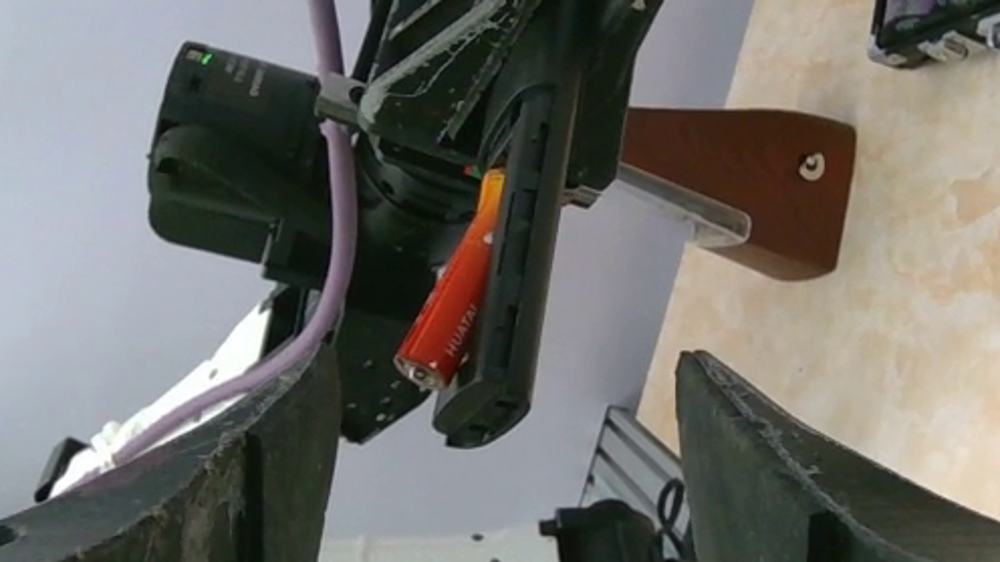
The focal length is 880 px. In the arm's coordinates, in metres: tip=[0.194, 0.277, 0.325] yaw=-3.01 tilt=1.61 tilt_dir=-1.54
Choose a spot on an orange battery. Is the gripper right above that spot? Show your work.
Orange battery: at (438, 341)
Going straight down, the gripper lands at: (507, 367)
Error right in the image: about -0.001 m
Error up in the image: about 0.002 m
Image right, in the arm's axes = (cos(yaw), sin(yaw)) = (cos(-3.01), sin(-3.01)) = (-0.991, -0.131)
Image up, in the arm's axes = (-sin(yaw), cos(yaw)) = (0.131, -0.991)
Move = error right * image right + error up * image up = -0.001 * (-0.991, -0.131) + 0.002 * (0.131, -0.991) = (0.001, -0.002) m
Goal = tip + move = (0.194, 0.277) + (0.001, -0.002) = (0.195, 0.275) m
Distance to move = sqrt(0.001^2 + (-0.002)^2) = 0.002 m
Lined up (within 0.02 m)? 0.002 < 0.02, so yes
